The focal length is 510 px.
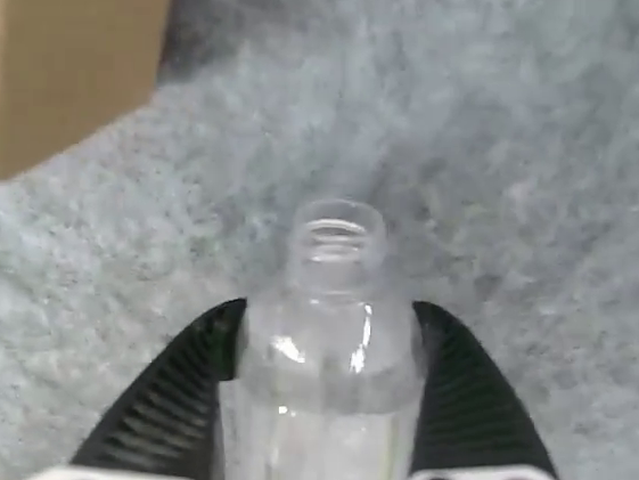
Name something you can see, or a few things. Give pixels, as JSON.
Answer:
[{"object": "clear uncapped bottle", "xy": [336, 241]}]

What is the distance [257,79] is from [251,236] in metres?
0.038

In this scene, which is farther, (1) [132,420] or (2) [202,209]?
(2) [202,209]

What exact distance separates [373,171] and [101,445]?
7.5 cm

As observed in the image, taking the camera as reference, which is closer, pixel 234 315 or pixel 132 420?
pixel 132 420

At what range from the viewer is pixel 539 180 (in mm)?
113

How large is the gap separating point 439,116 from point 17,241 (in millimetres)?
111

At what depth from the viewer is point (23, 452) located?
176mm

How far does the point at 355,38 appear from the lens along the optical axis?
0.343 ft

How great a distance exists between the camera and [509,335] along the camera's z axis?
0.133 metres

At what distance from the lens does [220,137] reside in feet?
0.386

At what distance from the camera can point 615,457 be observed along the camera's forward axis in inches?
5.86

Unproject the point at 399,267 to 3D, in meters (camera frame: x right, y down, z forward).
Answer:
(0.019, 0.007, 0.123)

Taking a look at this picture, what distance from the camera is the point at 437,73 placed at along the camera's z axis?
0.105 m

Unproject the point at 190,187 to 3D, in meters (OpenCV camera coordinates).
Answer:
(-0.031, -0.013, 0.124)

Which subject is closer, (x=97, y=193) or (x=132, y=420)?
(x=132, y=420)

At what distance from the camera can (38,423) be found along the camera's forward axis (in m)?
0.169

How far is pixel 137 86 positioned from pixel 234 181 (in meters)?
0.030
